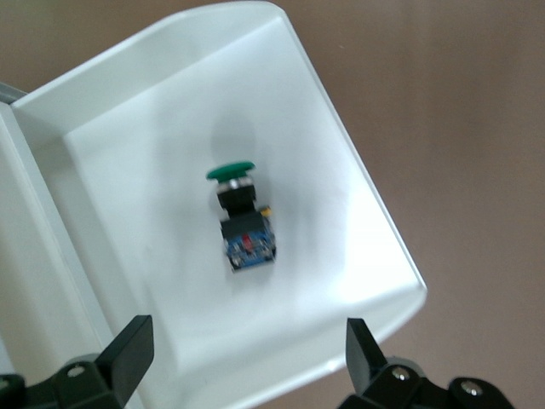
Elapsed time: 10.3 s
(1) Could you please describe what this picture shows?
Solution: A push button with a green cap and a blue lower part lies in a white container on a brown surface, with two black gripper fingers at the bottom of the view.
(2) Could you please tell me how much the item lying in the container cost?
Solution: I'm afraid the photo can't tell me what it cost.
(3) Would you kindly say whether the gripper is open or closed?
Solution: It is open.
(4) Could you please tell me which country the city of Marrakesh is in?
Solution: Marrakesh is in Morocco.
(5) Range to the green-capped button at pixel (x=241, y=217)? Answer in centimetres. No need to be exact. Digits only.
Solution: 25
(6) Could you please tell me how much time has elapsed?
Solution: 10.3 seconds.
